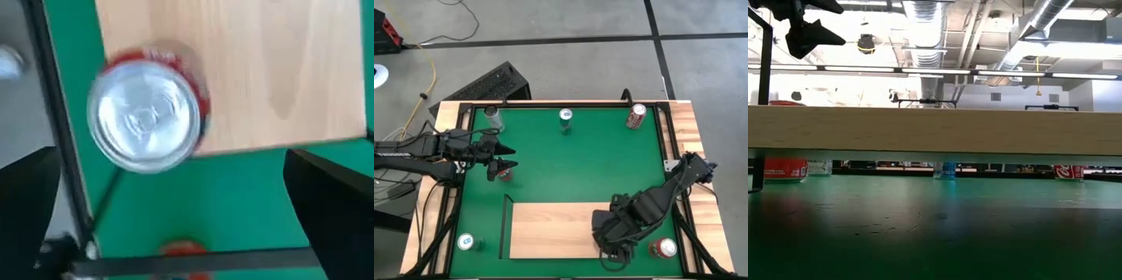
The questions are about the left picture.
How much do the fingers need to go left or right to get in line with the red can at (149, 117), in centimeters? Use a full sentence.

I need to move sideways to line up with the red can at (149, 117), and the move is 0.6 centimeters to the left.

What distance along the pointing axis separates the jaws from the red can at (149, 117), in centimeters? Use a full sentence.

In the pointing direction, the distance still to close between the jaws and the red can at (149, 117) is 6.0 centimeters.

